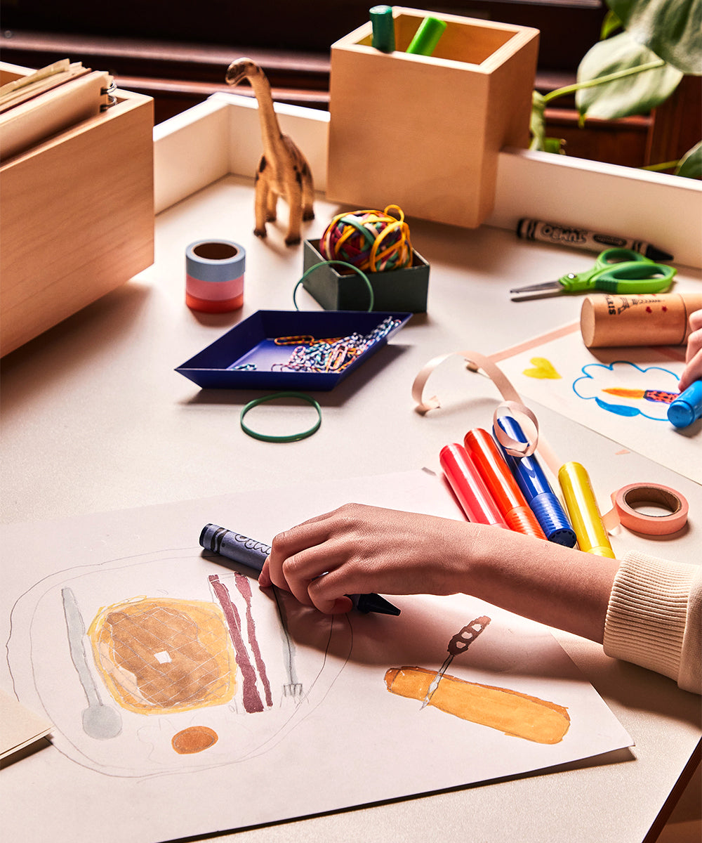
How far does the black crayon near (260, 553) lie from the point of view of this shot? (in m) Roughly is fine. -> It's about 0.72 metres away.
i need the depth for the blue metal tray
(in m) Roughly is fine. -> The blue metal tray sits about 0.90 metres away.
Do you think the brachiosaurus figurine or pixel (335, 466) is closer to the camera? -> Pixel (335, 466) is nearer.
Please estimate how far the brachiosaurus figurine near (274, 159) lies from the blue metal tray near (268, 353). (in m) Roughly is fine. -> I get 0.18 metres.
